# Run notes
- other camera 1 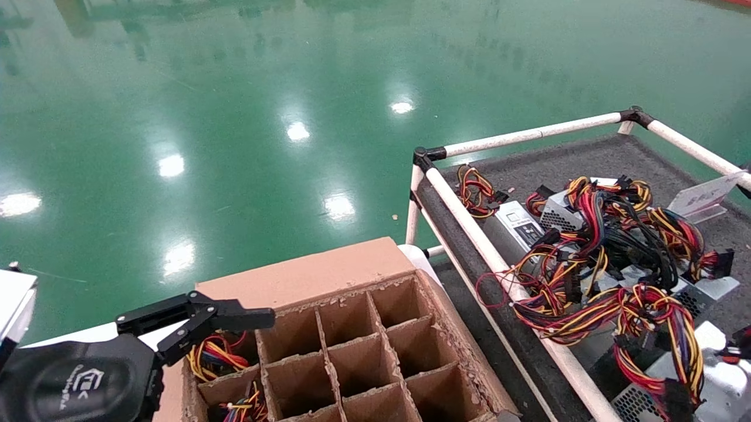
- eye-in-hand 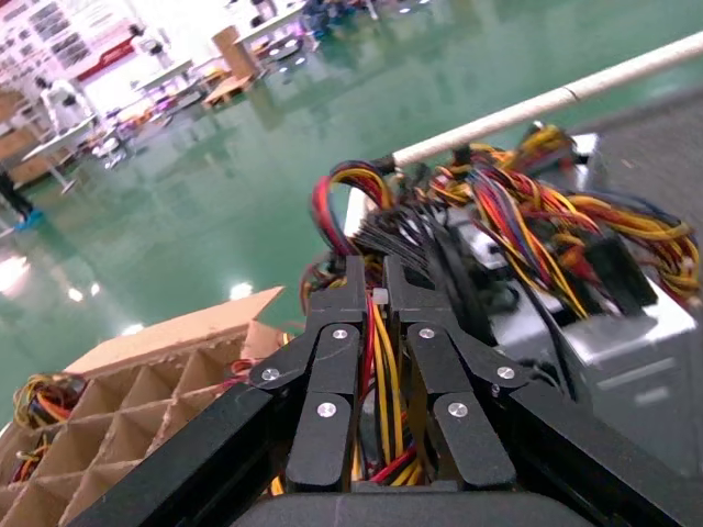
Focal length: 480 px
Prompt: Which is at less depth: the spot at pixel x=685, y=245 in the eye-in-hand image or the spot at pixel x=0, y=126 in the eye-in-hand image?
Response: The spot at pixel x=685, y=245 in the eye-in-hand image.

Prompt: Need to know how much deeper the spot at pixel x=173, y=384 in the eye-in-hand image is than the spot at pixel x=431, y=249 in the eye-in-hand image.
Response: 34.1 cm.

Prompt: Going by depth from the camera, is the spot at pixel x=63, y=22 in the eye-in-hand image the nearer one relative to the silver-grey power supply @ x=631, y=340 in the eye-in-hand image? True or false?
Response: False.

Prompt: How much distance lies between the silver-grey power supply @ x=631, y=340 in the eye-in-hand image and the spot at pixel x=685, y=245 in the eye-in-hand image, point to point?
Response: 12.3 cm.

